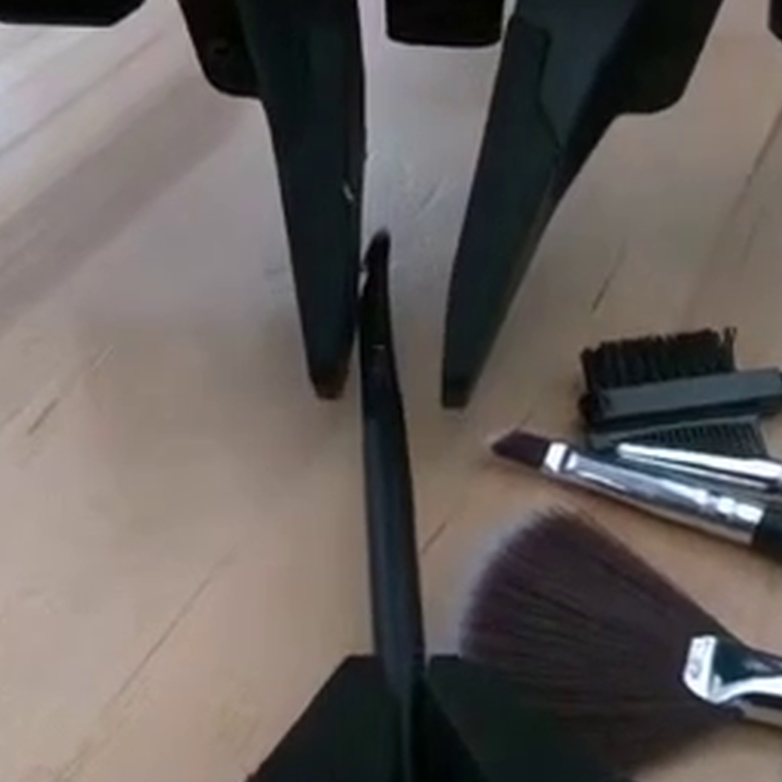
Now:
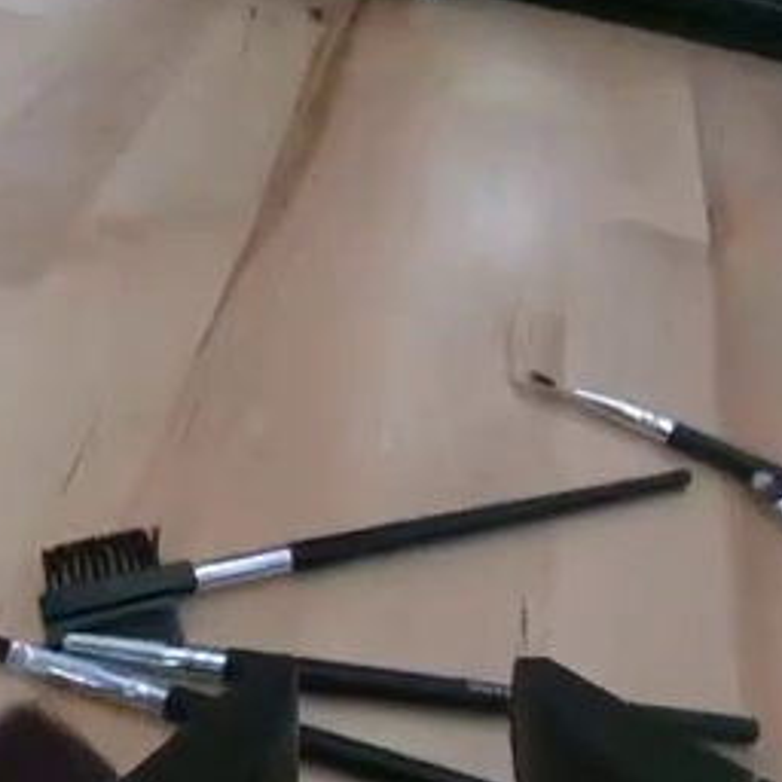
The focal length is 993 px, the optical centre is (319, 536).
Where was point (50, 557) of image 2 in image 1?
[592, 357]
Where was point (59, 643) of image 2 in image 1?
[609, 451]
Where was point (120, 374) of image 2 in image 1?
[658, 187]
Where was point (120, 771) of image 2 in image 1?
[700, 602]
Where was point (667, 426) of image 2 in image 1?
out of view
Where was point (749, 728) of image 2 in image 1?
out of view
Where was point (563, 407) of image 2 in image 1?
out of view
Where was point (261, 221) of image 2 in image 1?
out of view
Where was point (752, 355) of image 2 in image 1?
out of view
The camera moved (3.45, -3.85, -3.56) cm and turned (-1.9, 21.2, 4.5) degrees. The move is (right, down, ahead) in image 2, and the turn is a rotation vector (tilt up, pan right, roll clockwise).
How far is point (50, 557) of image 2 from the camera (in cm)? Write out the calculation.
Same point in image 1: (592, 357)
Lens distortion: small
Without the rotation = (592, 357) rotated by (1.9, -21.2, -4.5) degrees = (203, 322)
Shift in y = 322 − 557 = -235 px
Pixels from centre = 322 − 536 = -214 px
Depth = (focal length × move down − pixels from centre × move ahead) ÷ shift = (993 × (-3.85) − (-214) × (-3.56)) ÷ (-235) = (-3823.05 − 761.84) ÷ (-235) = -4584.89 ÷ (-235) = 19.5 cm
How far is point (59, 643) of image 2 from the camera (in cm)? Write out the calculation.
Same point in image 1: (609, 451)
Lens distortion: small
Without the rotation = (609, 451) rotated by (1.9, -21.2, -4.5) degrees = (226, 413)
Shift in y = 413 − 643 = -230 px
Pixels from centre = 413 − 536 = -123 px
Depth = (focal length × move down − pixels from centre × move ahead) ÷ shift = (993 × (-3.85) − (-123) × (-3.56)) ÷ (-230) = (-3823.05 − 437.88) ÷ (-230) = -4260.93 ÷ (-230) = 18.5 cm
